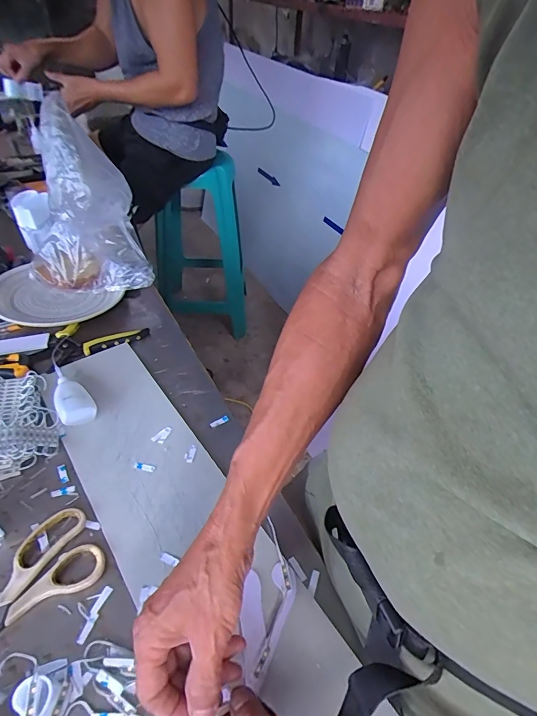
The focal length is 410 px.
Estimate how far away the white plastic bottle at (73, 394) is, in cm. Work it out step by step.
Opposite edges: (55, 363), (78, 425)
Real size across the view ≈ 8.8 cm
Apparent size = √((78 − 55)² + (425 − 363)²) = 66 px
Depth = focal length × real size / apparent size = 410 × 8.8 / 66 = 54.7 cm
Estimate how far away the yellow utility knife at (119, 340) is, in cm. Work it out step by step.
Opposite edges: (82, 350), (149, 330)
Real size across the view ≈ 11.1 cm
Apparent size = √((149 − 82)² + (350 − 330)²) = 70 px
Depth = focal length × real size / apparent size = 410 × 11.1 / 70 = 65.0 cm
